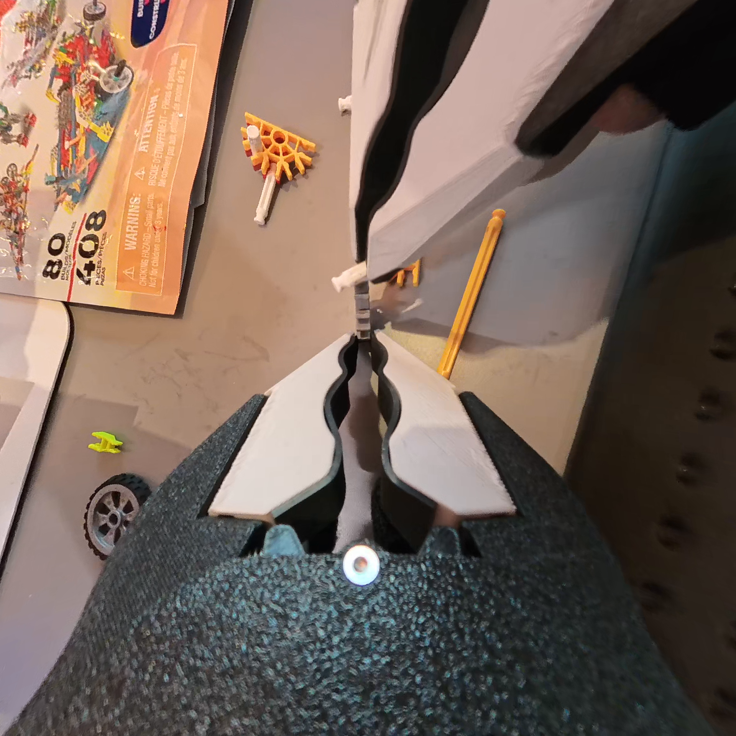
between pixel (175, 360) and pixel (81, 70) which is further from camera
Pixel (81, 70).

How far from the camera would you say pixel (252, 127) is?
14.9 cm.

How much distance lies between pixel (81, 70) and pixel (675, 465), point to point?
40.9 cm.

between pixel (250, 220) and pixel (337, 545) which is further from camera
Pixel (250, 220).

Who's farther from the camera here, pixel (346, 88) or pixel (675, 465)?
Pixel (346, 88).

Pixel (337, 545) to pixel (175, 360), how far?
13.8 cm.

